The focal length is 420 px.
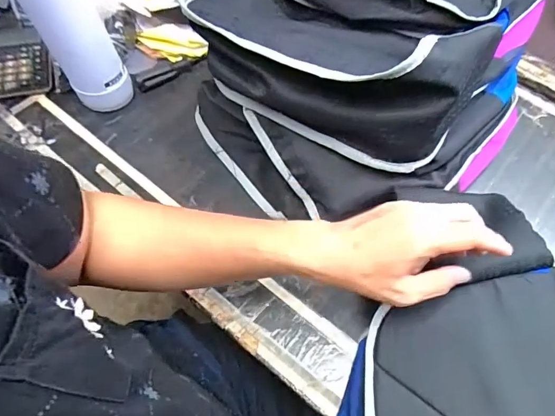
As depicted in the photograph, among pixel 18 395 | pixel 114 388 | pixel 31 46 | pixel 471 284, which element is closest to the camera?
pixel 18 395

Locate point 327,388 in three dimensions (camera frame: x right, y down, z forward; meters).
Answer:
(0.057, 0.196, 0.442)

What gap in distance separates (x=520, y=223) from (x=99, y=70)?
0.574 metres

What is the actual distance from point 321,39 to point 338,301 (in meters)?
0.294

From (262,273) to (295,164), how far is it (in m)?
0.172

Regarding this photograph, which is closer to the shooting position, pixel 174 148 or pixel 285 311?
pixel 285 311

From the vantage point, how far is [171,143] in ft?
2.090

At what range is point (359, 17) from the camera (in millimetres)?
501

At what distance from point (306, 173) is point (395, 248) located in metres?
0.206

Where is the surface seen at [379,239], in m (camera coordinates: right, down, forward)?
(0.089, 0.027, 0.343)

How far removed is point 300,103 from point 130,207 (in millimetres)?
205

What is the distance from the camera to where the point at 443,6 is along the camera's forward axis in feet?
1.527

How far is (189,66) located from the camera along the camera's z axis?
0.704 metres

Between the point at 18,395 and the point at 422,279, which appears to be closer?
the point at 18,395

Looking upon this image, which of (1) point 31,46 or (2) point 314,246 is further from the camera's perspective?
(1) point 31,46

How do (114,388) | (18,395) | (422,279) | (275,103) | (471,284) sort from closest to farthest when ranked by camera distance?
(18,395) < (114,388) < (422,279) < (471,284) < (275,103)

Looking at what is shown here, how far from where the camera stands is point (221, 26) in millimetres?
455

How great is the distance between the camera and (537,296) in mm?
383

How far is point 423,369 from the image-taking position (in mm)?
383

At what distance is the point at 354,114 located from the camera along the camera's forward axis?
0.447 metres

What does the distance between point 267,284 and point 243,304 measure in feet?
0.121

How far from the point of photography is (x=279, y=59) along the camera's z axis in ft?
1.399

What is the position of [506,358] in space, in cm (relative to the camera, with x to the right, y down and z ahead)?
(22.5, 14.8, 37.3)
